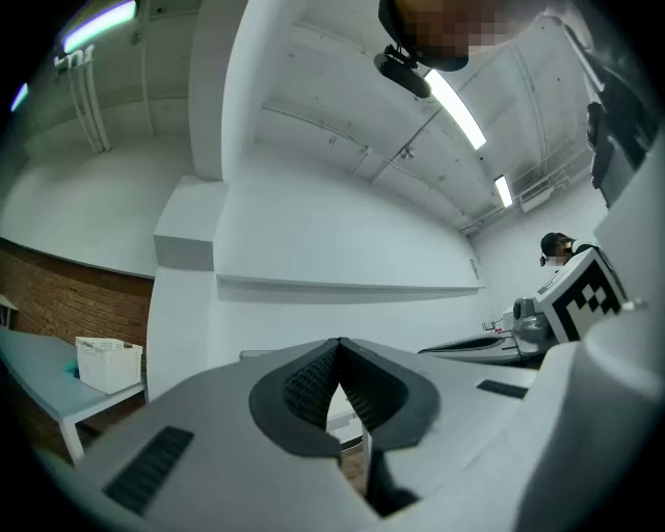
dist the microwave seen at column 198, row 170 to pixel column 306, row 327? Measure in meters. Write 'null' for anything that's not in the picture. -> null
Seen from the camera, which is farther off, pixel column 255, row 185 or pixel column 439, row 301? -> pixel column 439, row 301
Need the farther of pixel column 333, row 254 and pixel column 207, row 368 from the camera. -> pixel column 333, row 254
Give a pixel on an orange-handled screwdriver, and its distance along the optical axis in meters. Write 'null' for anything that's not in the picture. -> null
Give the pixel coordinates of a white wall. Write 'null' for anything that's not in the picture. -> column 343, row 229
